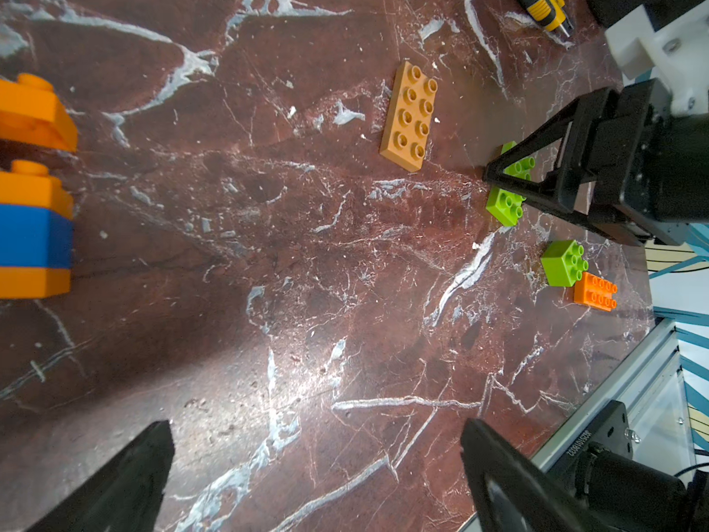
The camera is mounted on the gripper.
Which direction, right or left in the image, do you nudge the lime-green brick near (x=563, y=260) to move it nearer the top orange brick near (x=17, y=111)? Left.
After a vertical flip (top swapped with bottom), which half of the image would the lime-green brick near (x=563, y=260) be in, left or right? Right.
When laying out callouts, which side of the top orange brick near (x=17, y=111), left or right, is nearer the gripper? Right.
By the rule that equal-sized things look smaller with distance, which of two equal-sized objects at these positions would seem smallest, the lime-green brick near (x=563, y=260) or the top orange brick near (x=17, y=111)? The lime-green brick.
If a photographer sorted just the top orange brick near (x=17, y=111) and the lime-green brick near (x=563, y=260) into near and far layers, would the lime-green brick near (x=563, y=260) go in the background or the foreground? The background.
